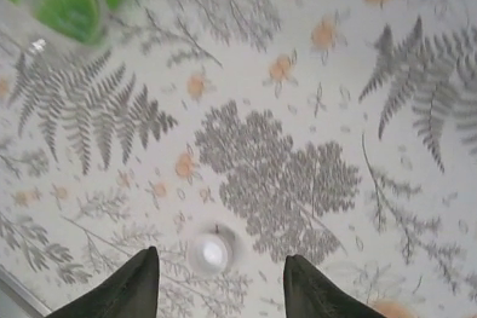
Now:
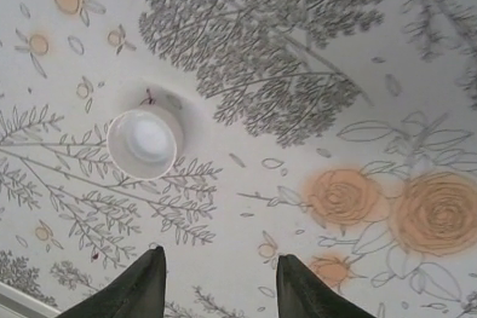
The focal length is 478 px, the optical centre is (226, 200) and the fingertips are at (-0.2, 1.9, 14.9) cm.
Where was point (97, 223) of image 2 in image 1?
[165, 305]
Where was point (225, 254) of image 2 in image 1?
out of view
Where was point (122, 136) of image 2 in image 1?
[195, 250]
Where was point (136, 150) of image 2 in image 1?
[201, 260]
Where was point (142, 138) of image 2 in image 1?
[207, 253]
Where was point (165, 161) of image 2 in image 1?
[218, 270]
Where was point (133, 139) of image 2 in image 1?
[201, 253]
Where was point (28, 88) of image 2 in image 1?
[145, 214]
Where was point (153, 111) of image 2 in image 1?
[217, 238]
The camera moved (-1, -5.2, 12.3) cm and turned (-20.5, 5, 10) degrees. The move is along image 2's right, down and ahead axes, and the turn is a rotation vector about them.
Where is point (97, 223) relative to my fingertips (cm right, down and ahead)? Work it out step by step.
In image 1: (165, 305)
Lens distortion: small
Corrected for the turn = (165, 305) rotated by (20.5, -5, -10) degrees = (127, 146)
Shift in y = 146 − 223 = -77 px
Pixels from centre = 146 − 200 = -54 px
Depth = (focal length × move down − pixels from centre × move ahead) / shift = (478 × (-5.2) − (-54) × 12.3) / (-77) = (-2485.6 − (-664.2)) / (-77) = -1821.4 / (-77) = 23.7 cm
Right of the camera = (x − centre x) × depth / focal length = (97 − 226) × 23.7 / 478 = -6.4 cm
Down from the camera = (y − centre y) × depth / focal length = (223 − 200) × 23.7 / 478 = 1.1 cm
From the fingertips = (right, down, depth) − fingertips = (-6.4, 1.1, 23.7) − (-0.2, 1.9, 14.9) = (-6.2, -0.8, 8.8) cm
Between the fingers? no
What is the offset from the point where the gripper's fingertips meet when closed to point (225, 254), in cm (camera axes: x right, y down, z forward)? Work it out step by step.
In image 1: out of view, so can't triangulate
Estimated depth ≈ 23.0 cm
Right of the camera = (x − centre x) × depth / focal length = (225 − 226) × 23.0 / 478 = 0.0 cm
Down from the camera = (y − centre y) × depth / focal length = (254 − 200) × 23.0 / 478 = 2.6 cm
From the fingertips = (right, down, depth) − fingertips = (0.0, 2.6, 23.0) − (-0.2, 1.9, 14.9) = (0.2, 0.7, 8.1) cm
Between the fingers? no
